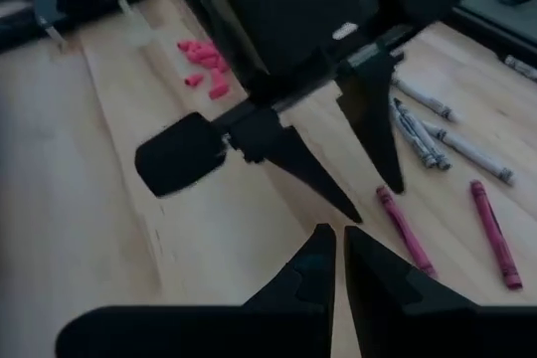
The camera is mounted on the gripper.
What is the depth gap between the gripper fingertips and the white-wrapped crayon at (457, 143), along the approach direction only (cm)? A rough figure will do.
About 17 centimeters.
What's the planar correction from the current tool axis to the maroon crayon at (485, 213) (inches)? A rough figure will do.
5 inches right, 2 inches down.
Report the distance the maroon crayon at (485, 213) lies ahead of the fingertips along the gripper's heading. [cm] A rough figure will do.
About 12 centimeters.
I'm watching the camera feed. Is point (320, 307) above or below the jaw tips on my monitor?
Below.
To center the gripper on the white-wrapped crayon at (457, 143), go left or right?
Right.
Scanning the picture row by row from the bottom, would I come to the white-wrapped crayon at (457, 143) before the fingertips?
No.
